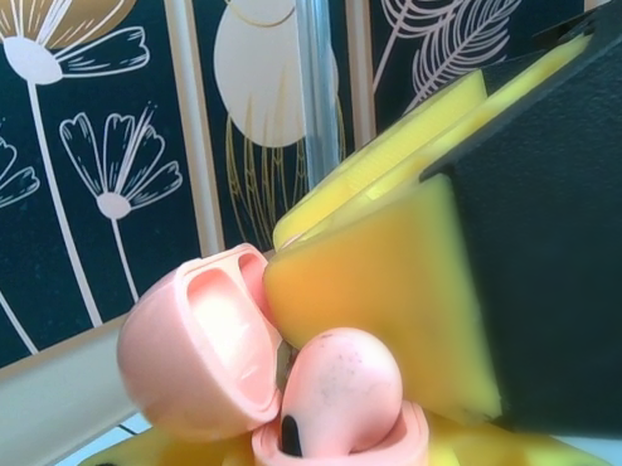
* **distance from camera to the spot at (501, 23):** 25.7 inches
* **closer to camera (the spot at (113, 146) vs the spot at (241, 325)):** the spot at (241, 325)
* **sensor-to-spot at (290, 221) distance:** 4.4 inches
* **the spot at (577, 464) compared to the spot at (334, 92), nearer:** the spot at (577, 464)
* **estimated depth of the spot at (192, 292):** 2.6 inches
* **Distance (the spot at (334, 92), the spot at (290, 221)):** 30.1 inches
